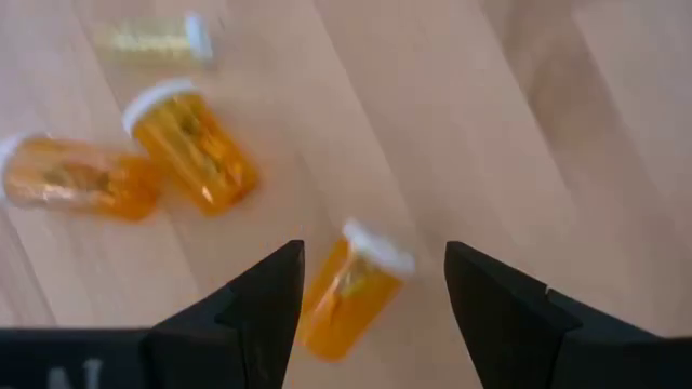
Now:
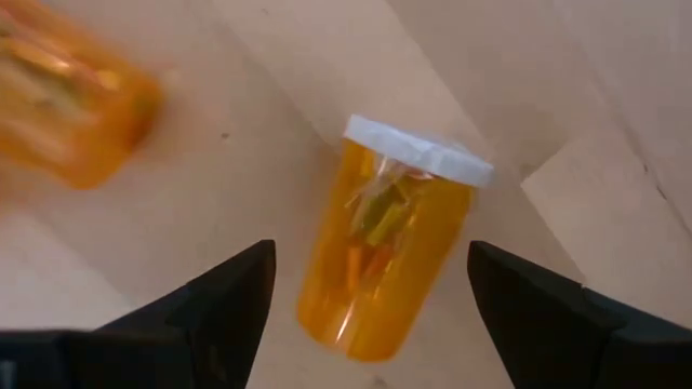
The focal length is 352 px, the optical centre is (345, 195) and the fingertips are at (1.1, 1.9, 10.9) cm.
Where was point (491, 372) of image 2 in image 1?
out of view
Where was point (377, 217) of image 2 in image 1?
[349, 282]
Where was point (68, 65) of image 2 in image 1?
[221, 157]
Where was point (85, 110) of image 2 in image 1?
[224, 181]
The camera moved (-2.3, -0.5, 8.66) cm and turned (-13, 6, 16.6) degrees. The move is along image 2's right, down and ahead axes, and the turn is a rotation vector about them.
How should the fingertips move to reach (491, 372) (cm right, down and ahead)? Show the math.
Same point in image 1: out of view, so can't triangulate
Depth ≈ 15.6 cm
Right of the camera = (x − centre x) × depth / focal length = (491 − 345) × 15.6 / 352 = 6.5 cm
Down from the camera = (y − centre y) × depth / focal length = (372 − 195) × 15.6 / 352 = 7.8 cm
From the fingertips = (right, down, depth) − fingertips = (6.5, 7.8, 15.6) − (1.1, 1.9, 10.9) = (5.4, 5.9, 4.7) cm
Would the fingertips close on that exact spot? no
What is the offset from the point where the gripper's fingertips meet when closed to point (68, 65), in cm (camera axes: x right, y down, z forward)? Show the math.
Same point in image 1: (221, 157)
Lens distortion: small
Without the rotation = (221, 157) rotated by (13, -6, -16.6) degrees = (154, 117)
Parallax in x = 154 − 68 = 86 px
Pixels from centre = 154 − 345 = -191 px
Depth = (focal length × move right − pixels from centre × move ahead) / parallax = (352 × (-2.3) − (-191) × 8.66) / 86 = (-809.6 − (-1654.06)) / 86 = 844.46 / 86 = 9.8 cm
Right of the camera = (x − centre x) × depth / focal length = (68 − 345) × 9.8 / 352 = -7.7 cm
Down from the camera = (y − centre y) × depth / focal length = (65 − 195) × 9.8 / 352 = -3.6 cm
From the fingertips = (right, down, depth) − fingertips = (-7.7, -3.6, 9.8) − (1.1, 1.9, 10.9) = (-8.8, -5.5, -1.1) cm
Would the fingertips close on that exact spot? no
